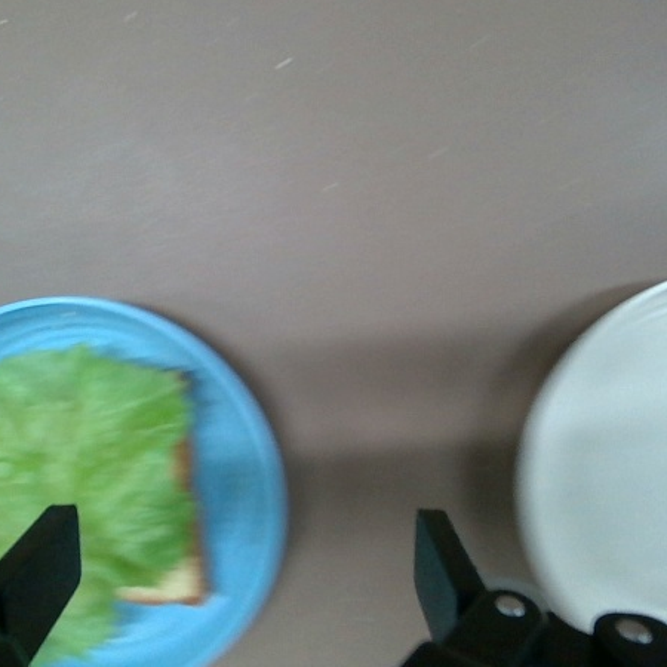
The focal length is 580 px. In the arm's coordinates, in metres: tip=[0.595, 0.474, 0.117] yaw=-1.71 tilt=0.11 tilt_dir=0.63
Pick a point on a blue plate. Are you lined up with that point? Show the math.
Blue plate: pixel (239, 473)
Spot straight below the gripper: (286, 427)
Error right in the image ≈ -0.021 m
Error up in the image ≈ -0.018 m
Image right, in the arm's axes = (cos(yaw), sin(yaw)) = (cos(-1.71), sin(-1.71)) = (-0.139, -0.990)
Image up, in the arm's axes = (-sin(yaw), cos(yaw)) = (0.990, -0.139)
Move = error right * image right + error up * image up = -0.021 * (-0.139, -0.990) + (-0.018) * (0.990, -0.139) = (-0.015, 0.023) m
New position = tip + move = (0.595, 0.474) + (-0.015, 0.023) = (0.580, 0.497) m
Length of the move = sqrt((-0.015)^2 + 0.023^2) = 0.027 m
Lined up (within 0.02 m)? 0.027 >= 0.02, so no
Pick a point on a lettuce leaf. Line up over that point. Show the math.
Lettuce leaf: pixel (74, 426)
Spot straight below the gripper: (286, 427)
Error right in the image ≈ -0.090 m
Error up in the image ≈ 0.009 m
Image right, in the arm's axes = (cos(yaw), sin(yaw)) = (cos(-1.71), sin(-1.71)) = (-0.139, -0.990)
Image up, in the arm's axes = (-sin(yaw), cos(yaw)) = (0.990, -0.139)
Move = error right * image right + error up * image up = -0.090 * (-0.139, -0.990) + 0.009 * (0.990, -0.139) = (0.021, 0.088) m
New position = tip + move = (0.595, 0.474) + (0.021, 0.088) = (0.616, 0.562) m
Length of the move = sqrt(0.021^2 + 0.088^2) = 0.090 m
Lined up before moving (within 0.02 m)? 0.090 >= 0.02, so no
